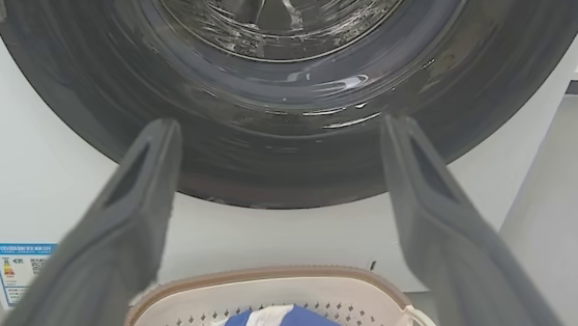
I'd like the distance from the camera to pixel 32,59. Use meters. The depth is 0.400 m.
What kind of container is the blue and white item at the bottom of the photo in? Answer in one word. Basket
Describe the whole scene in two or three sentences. A white front-loading washing machine with a large, dark, glossy round front fills most of the view, and two grey gripper fingers reach in from the bottom corners. Below it is a pale perforated basket with a tan rim, holding blue and white fabric. Part of a blue-topped energy label shows at the left edge.
what depth is pixel 557,191 at
Use meters. Depth: 0.993 m.
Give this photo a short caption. Gripper facing a washing machine and laundry basket
does the door @ 58,50 sit further than 0.16 m away from the lens
Write 1 for yes and 0 for no. 1
